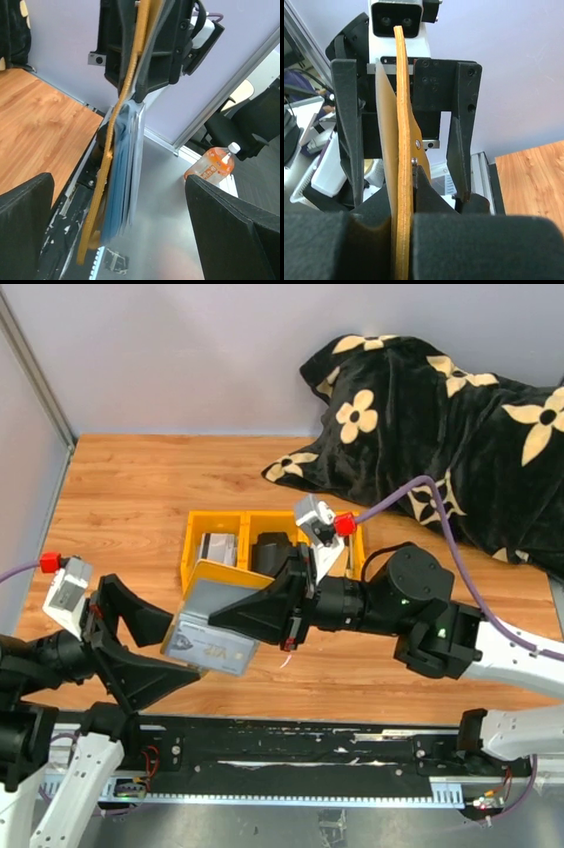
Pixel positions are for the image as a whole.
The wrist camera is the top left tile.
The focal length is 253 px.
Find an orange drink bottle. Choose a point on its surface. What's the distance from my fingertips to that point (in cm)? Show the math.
Where the fingertips would meet: at (117, 174), depth ≈ 14.9 cm
Orange drink bottle: at (210, 166), depth ≈ 77.7 cm
Forward = object depth - fingertip depth = 77.7 - 14.9 = 62.8 cm
Right of the fingertips ≈ 28.7 cm
Down from the fingertips ≈ 5.4 cm
Distance = √(forward² + right² + down²) = √(62.8² + 28.7² + 5.4²) = 69.3 cm
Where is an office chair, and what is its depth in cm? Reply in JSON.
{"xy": [262, 116], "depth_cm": 238.4}
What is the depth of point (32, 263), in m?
0.11
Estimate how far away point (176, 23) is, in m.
0.19
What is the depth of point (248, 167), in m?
3.23
